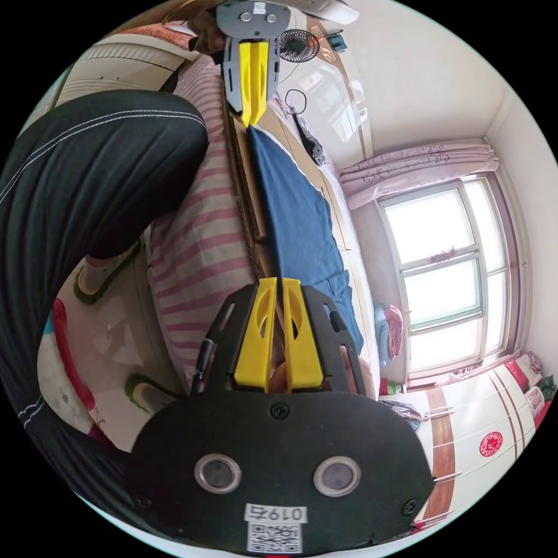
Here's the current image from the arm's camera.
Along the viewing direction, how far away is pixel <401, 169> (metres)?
2.09 meters
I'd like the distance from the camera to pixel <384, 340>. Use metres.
2.15 meters
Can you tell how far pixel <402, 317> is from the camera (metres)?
2.60 meters
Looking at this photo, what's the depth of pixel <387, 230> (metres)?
2.63 meters
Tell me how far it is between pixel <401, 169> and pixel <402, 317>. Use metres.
2.65 meters
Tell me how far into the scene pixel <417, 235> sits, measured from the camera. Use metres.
2.56 meters
